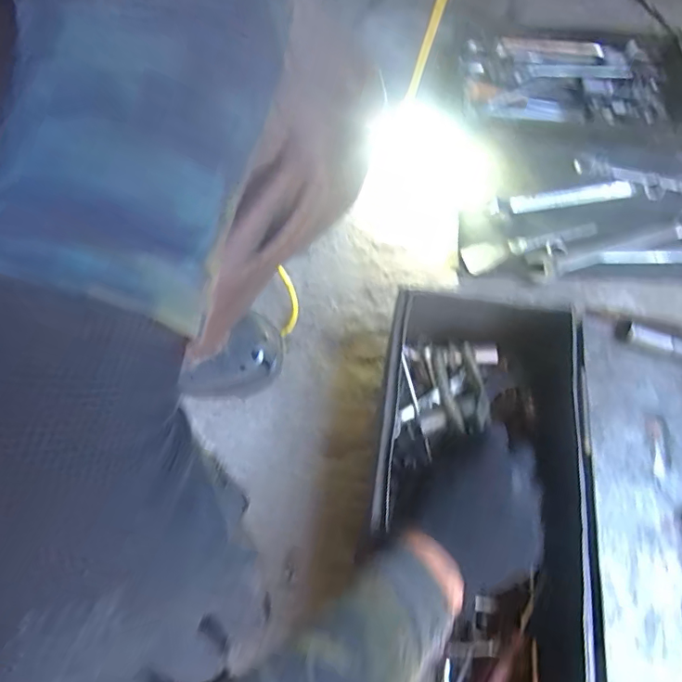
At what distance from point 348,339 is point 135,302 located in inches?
18.33

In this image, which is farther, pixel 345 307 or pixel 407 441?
pixel 345 307

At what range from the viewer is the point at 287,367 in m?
0.59

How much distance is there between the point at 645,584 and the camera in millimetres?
383

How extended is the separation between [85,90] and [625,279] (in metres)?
0.61

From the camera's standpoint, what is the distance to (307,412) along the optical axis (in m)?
0.57

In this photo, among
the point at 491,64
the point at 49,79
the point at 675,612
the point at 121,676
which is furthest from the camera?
the point at 491,64

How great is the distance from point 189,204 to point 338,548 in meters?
0.43

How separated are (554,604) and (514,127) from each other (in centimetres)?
56.9

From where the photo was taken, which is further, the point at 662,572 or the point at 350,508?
the point at 350,508

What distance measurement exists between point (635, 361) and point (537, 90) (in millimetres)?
440

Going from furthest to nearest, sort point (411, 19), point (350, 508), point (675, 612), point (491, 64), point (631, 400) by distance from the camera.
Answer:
point (411, 19) → point (491, 64) → point (350, 508) → point (631, 400) → point (675, 612)

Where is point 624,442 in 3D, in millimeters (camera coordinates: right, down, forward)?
(243, 86, 424)

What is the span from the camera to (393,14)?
82.5 centimetres

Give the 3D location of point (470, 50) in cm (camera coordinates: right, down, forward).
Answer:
(19.1, -42.6, 72.3)

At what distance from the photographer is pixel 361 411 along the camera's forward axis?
568 mm

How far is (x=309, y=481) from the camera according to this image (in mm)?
543

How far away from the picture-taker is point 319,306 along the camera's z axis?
615 mm

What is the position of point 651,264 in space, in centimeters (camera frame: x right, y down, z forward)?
(38.5, -9.4, 60.1)

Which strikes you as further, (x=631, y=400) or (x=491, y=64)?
(x=491, y=64)

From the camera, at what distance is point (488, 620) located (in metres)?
0.45

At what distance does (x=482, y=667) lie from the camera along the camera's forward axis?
0.43m
